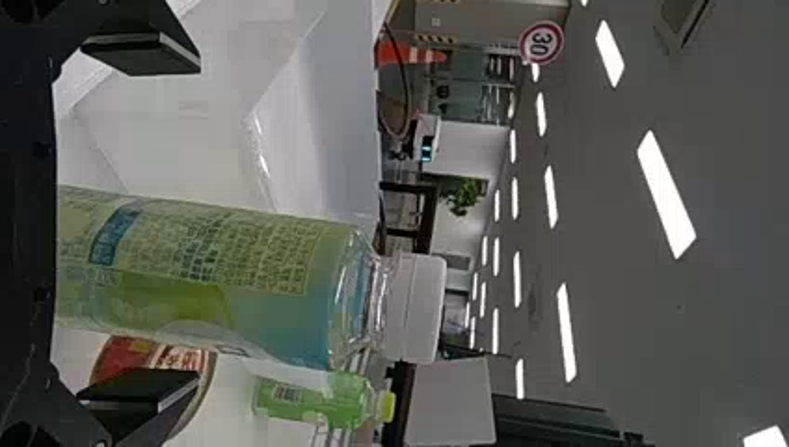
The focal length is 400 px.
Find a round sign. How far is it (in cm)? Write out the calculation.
Position in the image: (540, 43)
Opposite edges: (520, 42), (562, 42)
Span in pixels = 562 - 520 = 42 px
Physical span: about 43.9 cm
Depth = focal length * physical span / span in pixels = 400 * 43.9 / 42 = 418.1 cm
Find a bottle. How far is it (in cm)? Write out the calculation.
Position in the image: (248, 284)
Opposite edges: (209, 348), (228, 209)
Span in pixels = sqrt((228 - 209)^2 + (348 - 209)^2) = 140 px
Physical span: about 4.9 cm
Depth = focal length * physical span / span in pixels = 400 * 4.9 / 140 = 14.0 cm
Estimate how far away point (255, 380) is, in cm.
43.3
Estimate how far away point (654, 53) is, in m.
3.692
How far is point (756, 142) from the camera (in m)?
2.359
